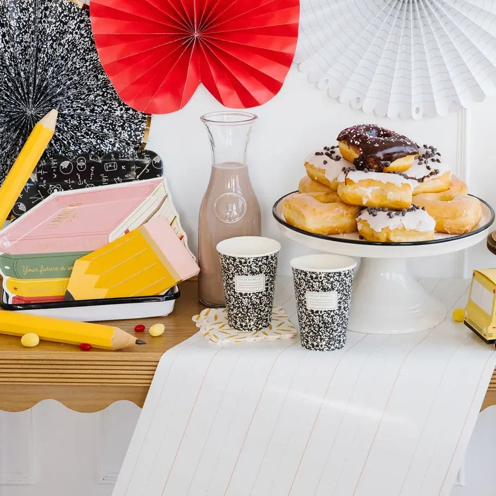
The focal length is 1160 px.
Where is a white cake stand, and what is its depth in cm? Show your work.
Location: (389, 275)
Opposite edges: (282, 232), (484, 237)
Apparent size = √((484 - 282)² + (237 - 232)²) = 202 px
Physical size ≈ 24.9 cm
Distance from the camera = focal length × physical size / apparent size = 1160 × 24.9 / 202 = 143.0 cm
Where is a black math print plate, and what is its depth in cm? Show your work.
Location: (85, 174)
Opposite edges: (20, 193), (160, 158)
Apparent size = √((160 - 20)² + (193 - 158)²) = 144 px
Physical size ≈ 19.6 cm
Distance from the camera = focal length × physical size / apparent size = 1160 × 19.6 / 144 = 157.9 cm
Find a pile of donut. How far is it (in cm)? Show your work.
Location: (379, 190)
Opposite edges: (298, 184), (479, 202)
Apparent size = √((479 - 298)² + (202 - 184)²) = 182 px
Physical size ≈ 22.1 cm
Distance from the camera = focal length × physical size / apparent size = 1160 × 22.1 / 182 = 140.9 cm
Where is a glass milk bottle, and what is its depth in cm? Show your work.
Location: (225, 198)
Opposite edges: (212, 306), (234, 111)
Apparent size = √((234 - 212)² + (306 - 111)²) = 196 px
Physical size ≈ 25.7 cm
Distance from the camera = focal length × physical size / apparent size = 1160 × 25.7 / 196 = 152.1 cm
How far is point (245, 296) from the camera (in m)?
1.410
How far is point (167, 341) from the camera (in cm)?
142.0
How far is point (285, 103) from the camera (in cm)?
162.5
